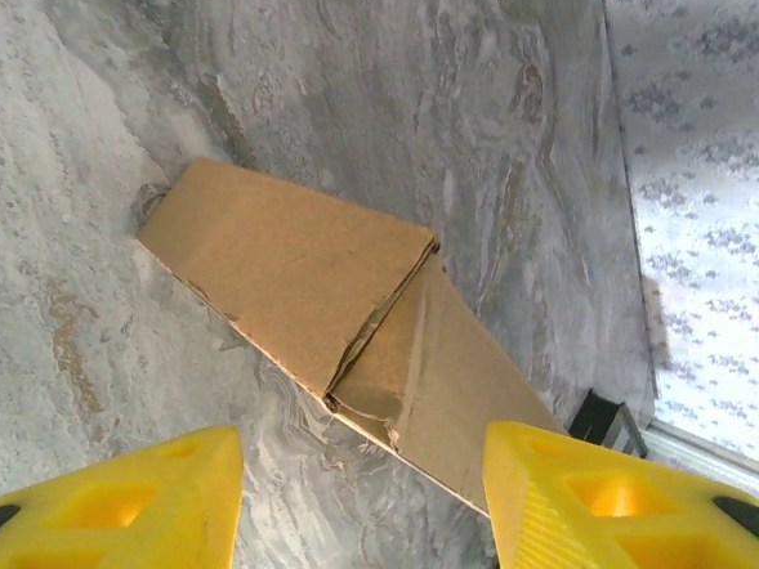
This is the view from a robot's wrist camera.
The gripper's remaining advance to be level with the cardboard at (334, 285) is 6 cm.
